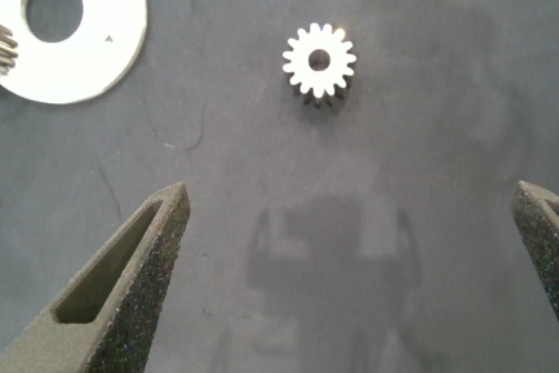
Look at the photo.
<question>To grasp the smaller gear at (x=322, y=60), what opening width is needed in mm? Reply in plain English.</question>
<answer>For the smaller gear at (x=322, y=60), the width is 47 mm.</answer>
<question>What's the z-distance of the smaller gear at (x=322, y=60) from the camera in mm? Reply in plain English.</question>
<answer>The smaller gear at (x=322, y=60) appears at a camera distance of 300 mm.</answer>
